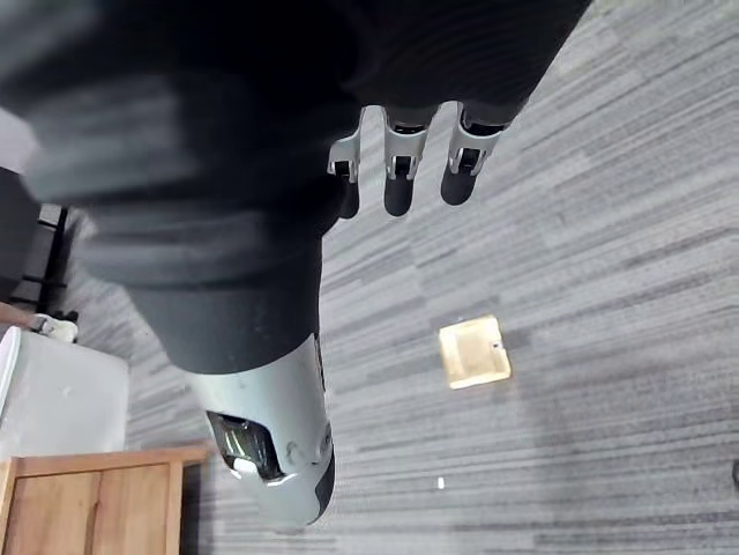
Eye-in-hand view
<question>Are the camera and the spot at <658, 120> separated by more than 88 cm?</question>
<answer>No.</answer>
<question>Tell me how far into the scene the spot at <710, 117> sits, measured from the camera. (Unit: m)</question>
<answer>Estimated at 0.491 m.</answer>
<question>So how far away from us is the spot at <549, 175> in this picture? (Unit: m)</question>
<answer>I'd say 0.624 m.</answer>
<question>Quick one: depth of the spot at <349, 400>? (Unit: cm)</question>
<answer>It's 78.3 cm away.</answer>
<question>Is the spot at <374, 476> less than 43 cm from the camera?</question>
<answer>No.</answer>
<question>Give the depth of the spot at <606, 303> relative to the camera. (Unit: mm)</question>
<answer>That's 525 mm.</answer>
